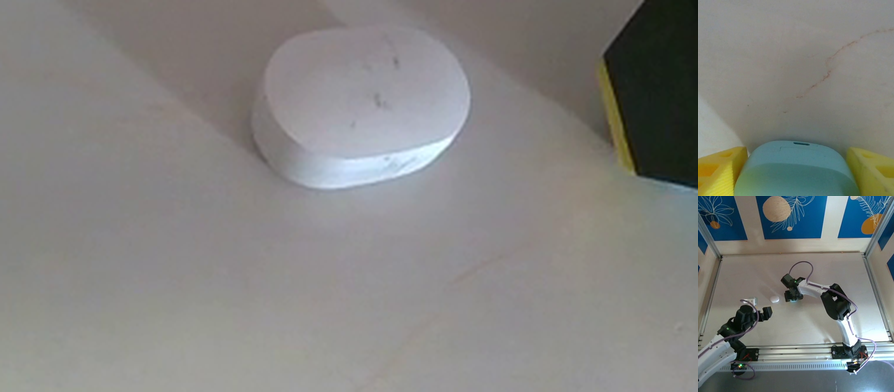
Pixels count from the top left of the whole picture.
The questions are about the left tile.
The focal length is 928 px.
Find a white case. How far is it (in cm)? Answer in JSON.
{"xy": [362, 106], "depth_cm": 23.9}
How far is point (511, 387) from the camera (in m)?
0.249
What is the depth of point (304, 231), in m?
0.248
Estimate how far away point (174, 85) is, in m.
0.253
